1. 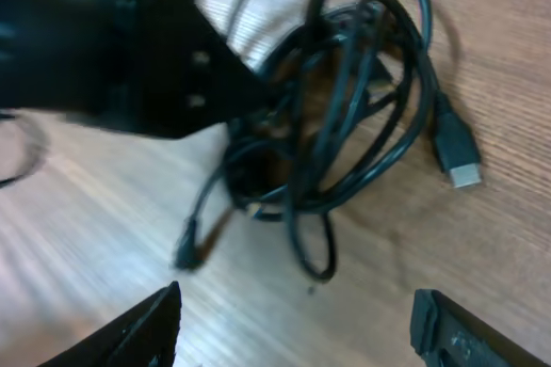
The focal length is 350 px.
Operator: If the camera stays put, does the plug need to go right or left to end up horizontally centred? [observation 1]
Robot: left
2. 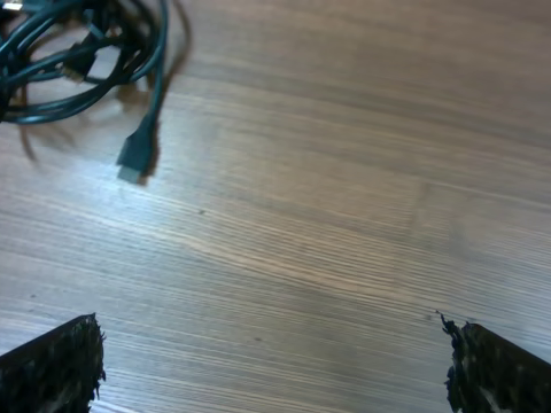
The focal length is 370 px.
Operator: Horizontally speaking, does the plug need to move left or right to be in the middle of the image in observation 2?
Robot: right
